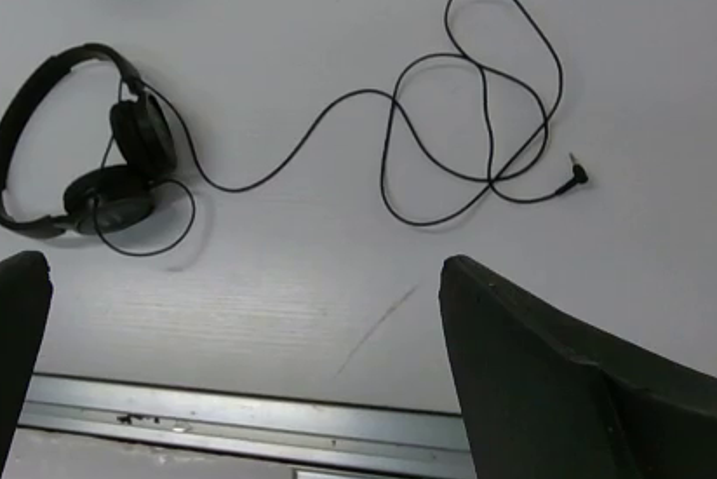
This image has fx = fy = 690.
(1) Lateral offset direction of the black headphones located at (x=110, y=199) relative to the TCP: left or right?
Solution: left
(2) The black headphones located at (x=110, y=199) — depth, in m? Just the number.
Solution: 0.515
